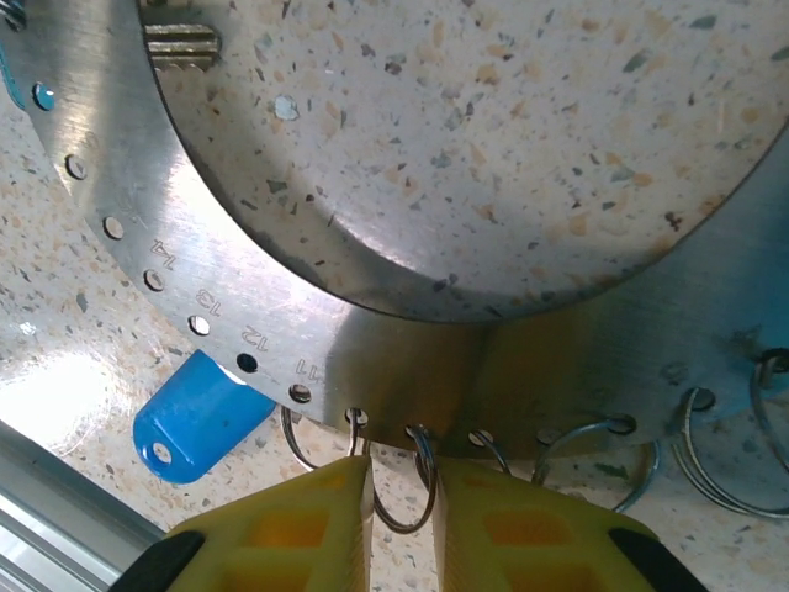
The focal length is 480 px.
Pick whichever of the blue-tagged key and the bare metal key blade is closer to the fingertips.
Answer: the blue-tagged key
